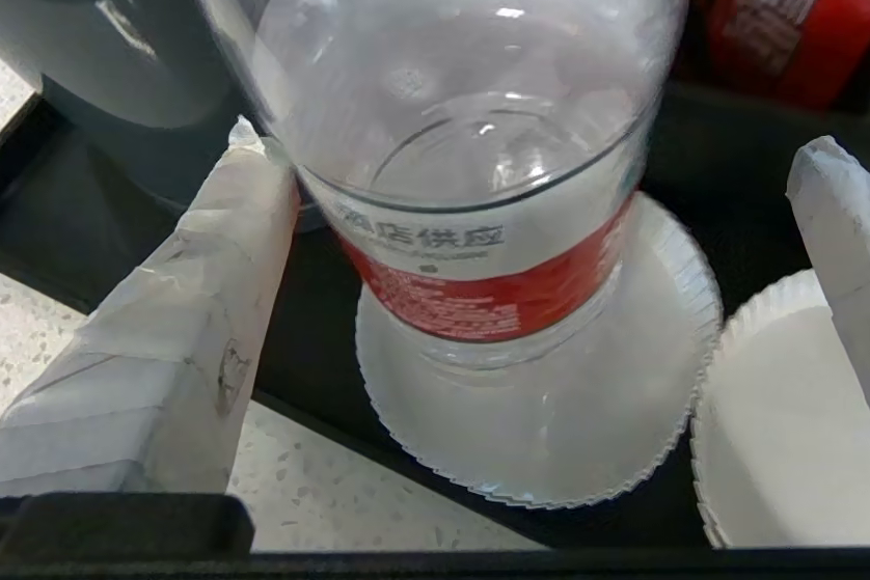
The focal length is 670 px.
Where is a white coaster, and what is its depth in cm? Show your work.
Position in the image: (550, 431)
Edges: (388, 427), (721, 313)
Size in the image = sqrt((721 - 388)**2 + (427 - 313)**2) = 352 px
Actual size ~ 9.8 cm
Distance from the camera = focal length * actual size / size in the image = 670 * 9.8 / 352 = 18.7 cm
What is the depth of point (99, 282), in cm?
22.3
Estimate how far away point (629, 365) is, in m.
0.19
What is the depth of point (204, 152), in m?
0.19
